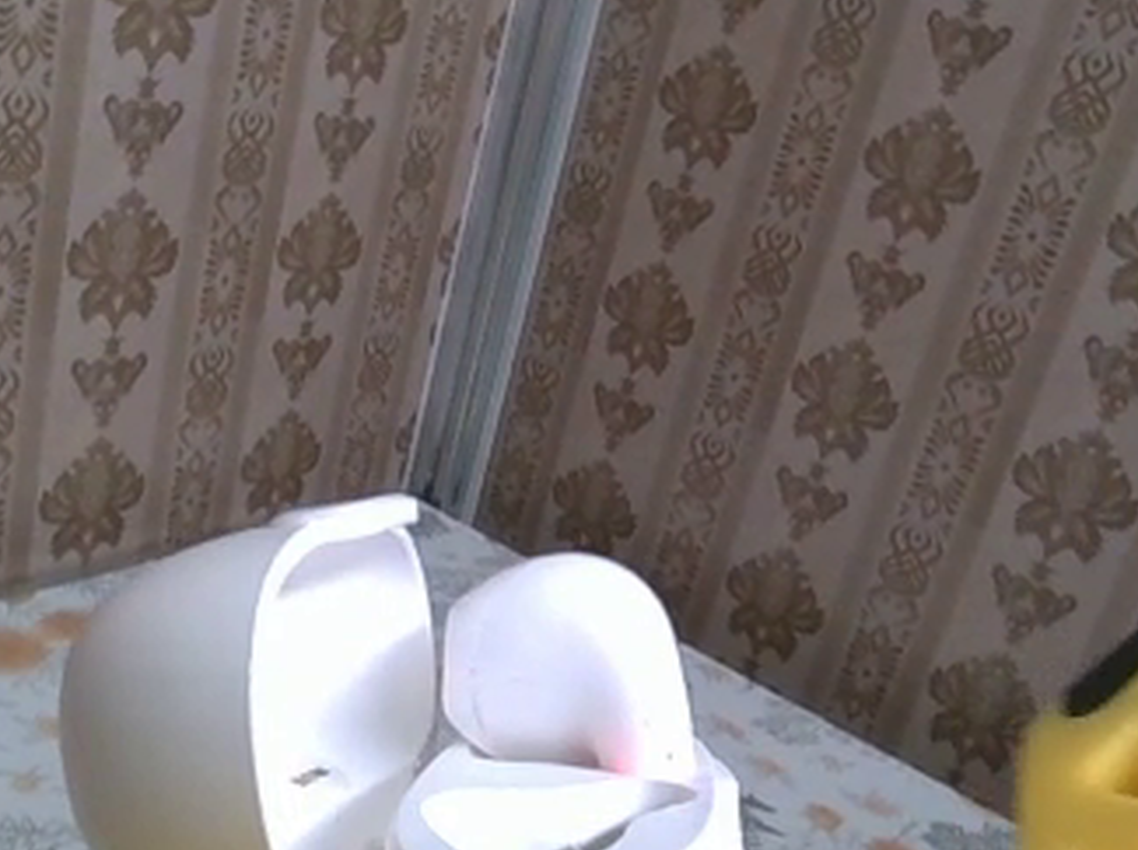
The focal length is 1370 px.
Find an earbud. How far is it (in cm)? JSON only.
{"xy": [561, 659], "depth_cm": 8.9}
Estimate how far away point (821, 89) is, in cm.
77.6
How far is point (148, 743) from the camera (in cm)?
6.7
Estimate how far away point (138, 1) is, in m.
0.647
